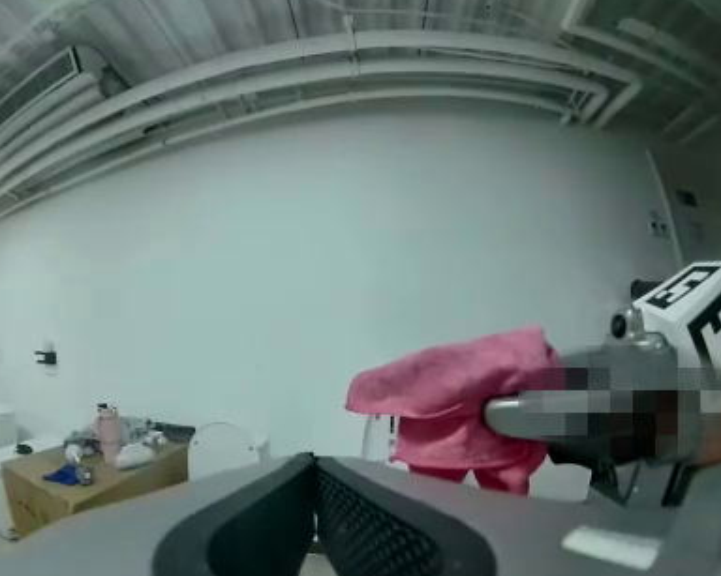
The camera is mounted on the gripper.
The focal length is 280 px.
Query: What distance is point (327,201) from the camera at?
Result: 149.7 centimeters.
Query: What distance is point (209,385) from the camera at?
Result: 130.9 centimeters.
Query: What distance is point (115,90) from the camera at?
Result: 118.1 centimeters.
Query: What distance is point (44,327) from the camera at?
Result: 134.3 centimeters.
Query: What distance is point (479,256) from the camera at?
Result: 145.0 centimeters.
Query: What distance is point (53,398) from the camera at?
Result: 124.3 centimeters.
